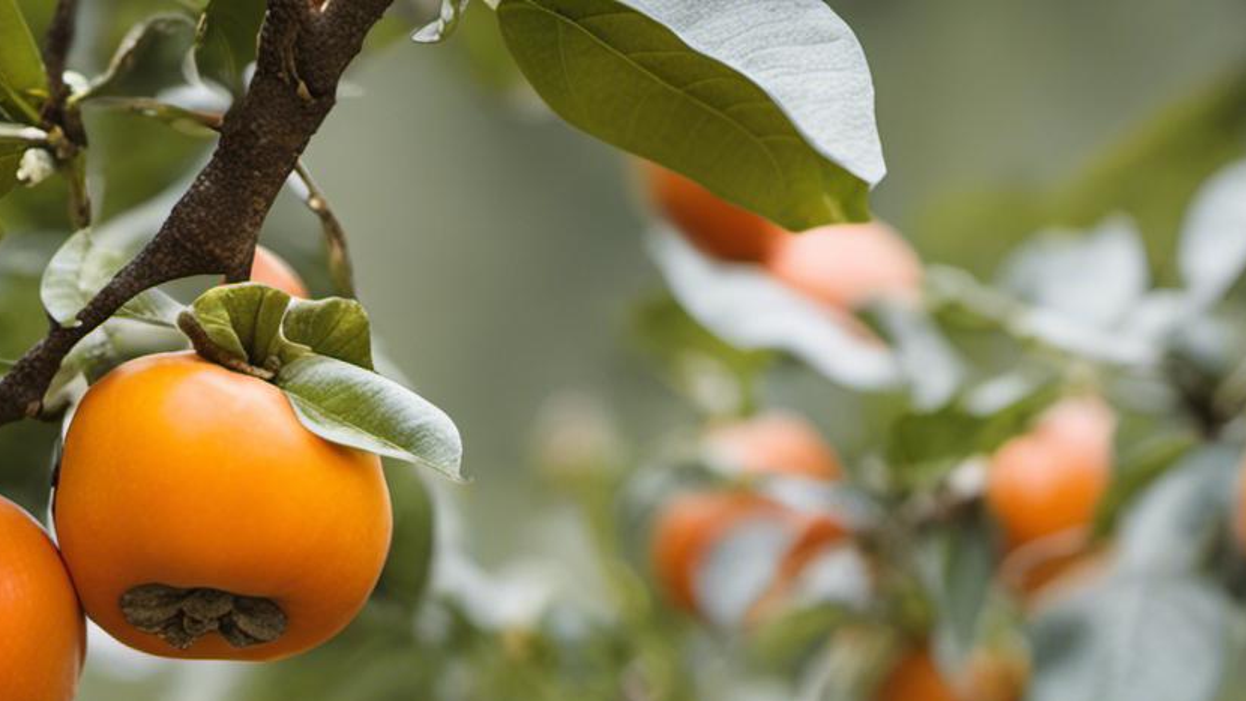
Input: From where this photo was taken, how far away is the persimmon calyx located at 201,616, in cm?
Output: Approx. 39.2 cm
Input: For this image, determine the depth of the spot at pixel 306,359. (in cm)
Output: Approx. 39.7 cm
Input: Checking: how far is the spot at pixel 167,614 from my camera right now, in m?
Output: Approx. 0.391 m
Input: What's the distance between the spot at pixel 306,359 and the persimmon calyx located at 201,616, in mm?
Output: Approx. 47 mm
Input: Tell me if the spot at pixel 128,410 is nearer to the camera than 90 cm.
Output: Yes
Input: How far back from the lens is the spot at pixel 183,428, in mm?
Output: Approx. 375 mm
